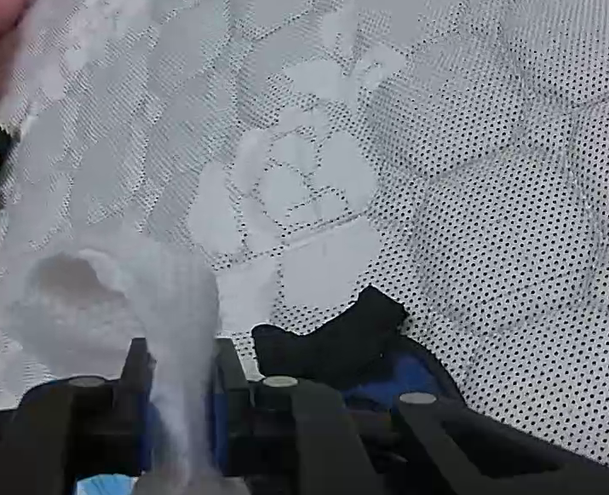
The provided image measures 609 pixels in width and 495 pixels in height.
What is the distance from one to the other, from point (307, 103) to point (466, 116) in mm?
90

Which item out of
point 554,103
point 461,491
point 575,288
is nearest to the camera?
point 461,491

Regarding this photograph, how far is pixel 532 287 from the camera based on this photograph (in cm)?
22.0

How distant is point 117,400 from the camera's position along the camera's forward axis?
99 millimetres

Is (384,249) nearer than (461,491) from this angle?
No

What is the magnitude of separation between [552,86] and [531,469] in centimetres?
20.7

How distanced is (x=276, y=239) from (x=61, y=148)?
0.23 metres

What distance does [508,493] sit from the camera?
0.07 meters

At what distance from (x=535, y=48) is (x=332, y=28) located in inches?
4.74

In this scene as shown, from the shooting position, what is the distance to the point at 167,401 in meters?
0.11

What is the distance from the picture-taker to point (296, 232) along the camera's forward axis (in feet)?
0.94

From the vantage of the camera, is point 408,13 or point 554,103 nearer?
point 554,103

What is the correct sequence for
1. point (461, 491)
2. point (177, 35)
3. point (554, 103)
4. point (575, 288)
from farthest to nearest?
point (177, 35) → point (554, 103) → point (575, 288) → point (461, 491)

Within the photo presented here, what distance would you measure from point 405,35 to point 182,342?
0.763 ft

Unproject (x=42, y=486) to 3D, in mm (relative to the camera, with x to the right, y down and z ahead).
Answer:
(-28, 28, 64)

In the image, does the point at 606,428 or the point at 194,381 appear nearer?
the point at 194,381

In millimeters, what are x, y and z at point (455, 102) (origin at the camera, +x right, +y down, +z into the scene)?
(68, -62, 270)

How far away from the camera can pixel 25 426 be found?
7.7 centimetres

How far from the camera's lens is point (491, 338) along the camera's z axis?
223mm

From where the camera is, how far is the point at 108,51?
460mm

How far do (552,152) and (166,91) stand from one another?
0.25 meters

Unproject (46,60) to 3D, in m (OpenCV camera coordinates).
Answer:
(-0.225, -0.166, 0.512)

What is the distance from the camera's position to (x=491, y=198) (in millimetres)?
242
